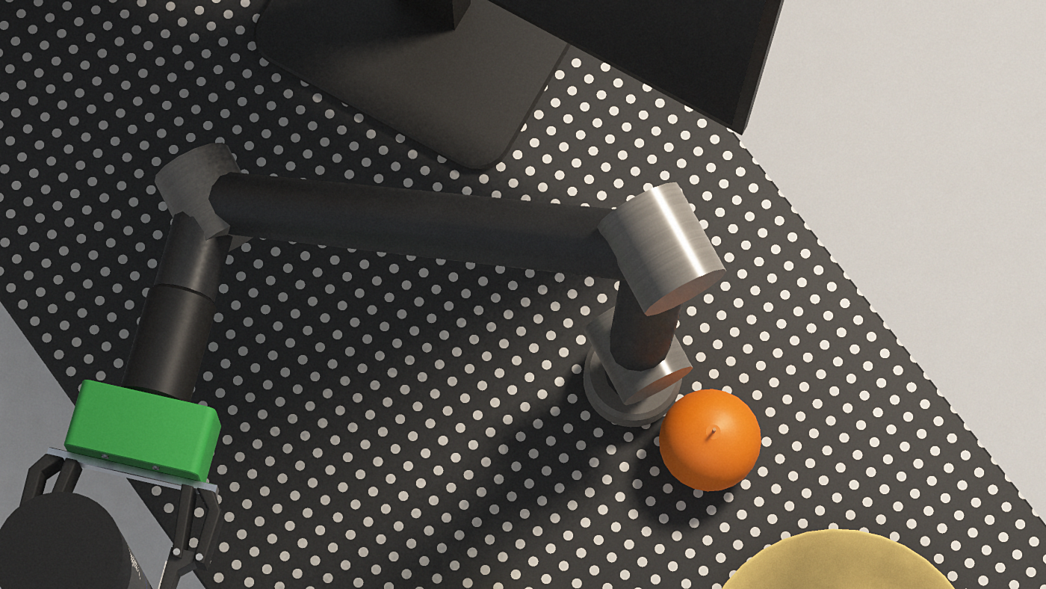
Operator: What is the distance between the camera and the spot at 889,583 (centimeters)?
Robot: about 183 centimeters
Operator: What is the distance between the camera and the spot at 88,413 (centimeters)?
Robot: about 163 centimeters
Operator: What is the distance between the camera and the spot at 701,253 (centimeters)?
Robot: about 147 centimeters
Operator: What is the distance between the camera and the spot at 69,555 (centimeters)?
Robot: about 147 centimeters
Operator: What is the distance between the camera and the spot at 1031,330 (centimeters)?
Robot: about 257 centimeters
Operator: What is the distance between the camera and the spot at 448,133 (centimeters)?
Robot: about 191 centimeters
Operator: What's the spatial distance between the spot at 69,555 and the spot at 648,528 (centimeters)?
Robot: about 52 centimeters
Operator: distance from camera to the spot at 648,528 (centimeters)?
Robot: about 185 centimeters
